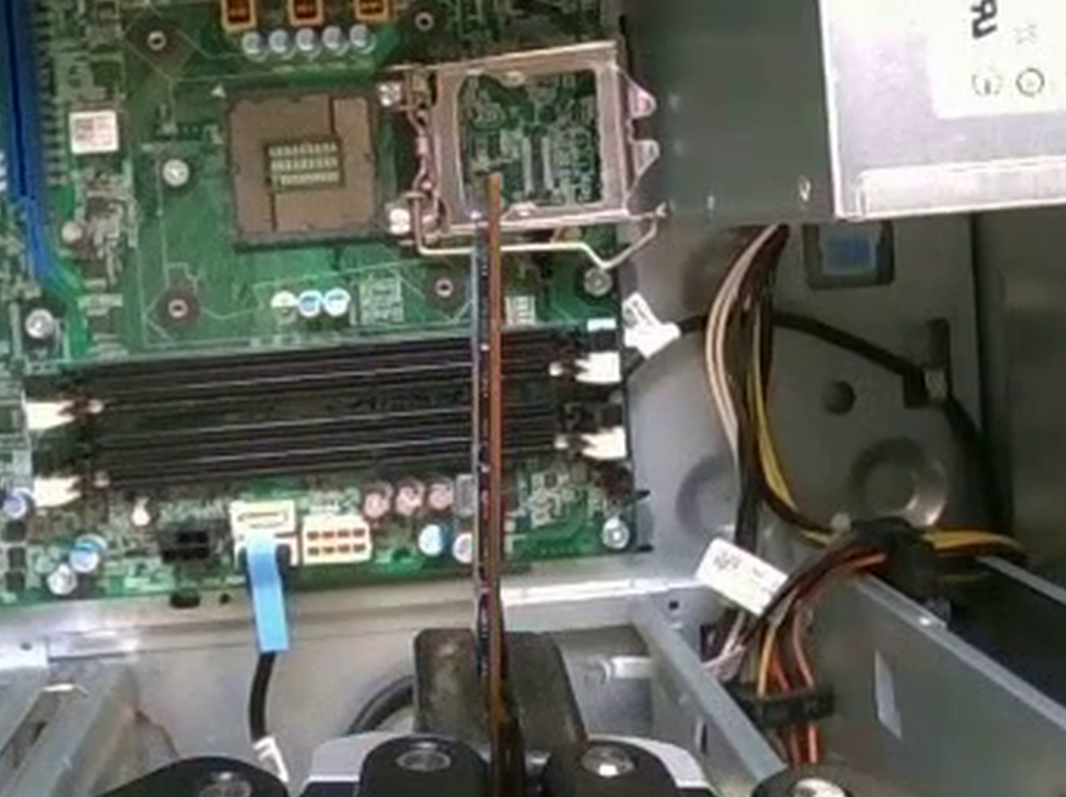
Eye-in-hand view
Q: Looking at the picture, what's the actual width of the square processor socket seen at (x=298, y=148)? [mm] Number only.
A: 40
